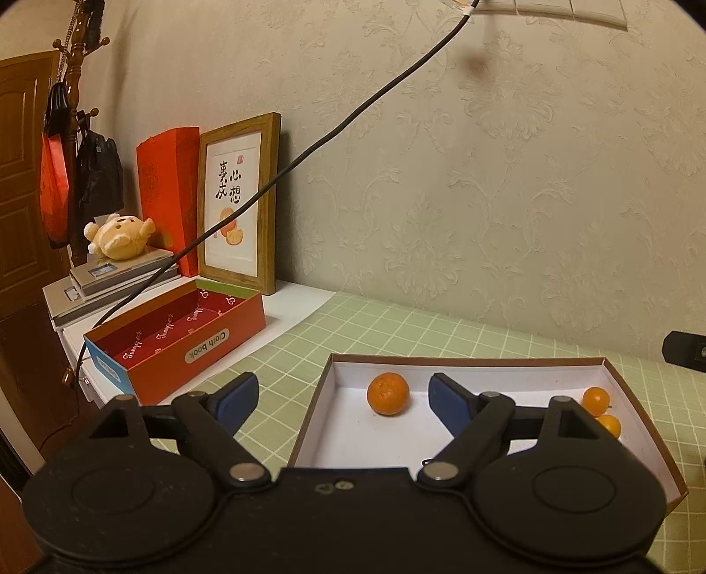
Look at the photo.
Which way across the photo must the round orange near column 387, row 394 be dragged so that it reaches the red bag near column 167, row 199? Pick right or left.
A: left B: right
A: left
If the robot picked up the shallow white cardboard tray near column 485, row 366, which horizontal direction would it need to carry it to reach the plush toy near column 119, row 236?
A: left B: right
A: left
With respect to the picture, does the plush toy near column 119, row 236 head down or up to reach the shallow white cardboard tray near column 485, row 366?
A: down B: up
A: down
Quick one: the round orange near column 387, row 394 wider than 70 mm?
A: No B: Yes
A: No
With the round orange near column 387, row 394 as the destination, does the red bag near column 167, row 199 travel closer to the camera or farther from the camera?
A: farther B: closer
B: closer
So to get the plush toy near column 119, row 236 to the shallow white cardboard tray near column 485, row 366, are we moving it closer to the camera or farther from the camera?
A: closer B: farther
A: closer
